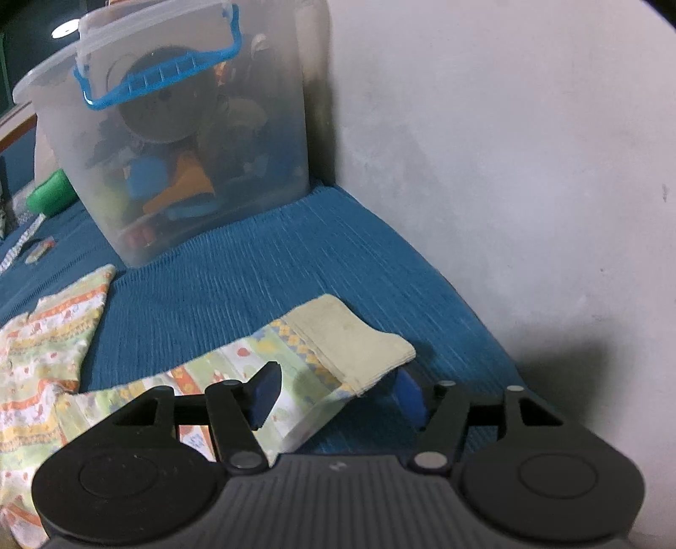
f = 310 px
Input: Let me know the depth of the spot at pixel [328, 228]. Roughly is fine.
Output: 298 mm
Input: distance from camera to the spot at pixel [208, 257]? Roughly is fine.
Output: 291 mm
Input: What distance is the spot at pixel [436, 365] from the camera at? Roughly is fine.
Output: 180 mm
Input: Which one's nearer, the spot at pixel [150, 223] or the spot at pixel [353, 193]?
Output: The spot at pixel [150, 223]
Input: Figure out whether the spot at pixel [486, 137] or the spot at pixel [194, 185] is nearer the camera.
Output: The spot at pixel [486, 137]
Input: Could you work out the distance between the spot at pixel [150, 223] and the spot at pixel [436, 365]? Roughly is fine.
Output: 306 mm
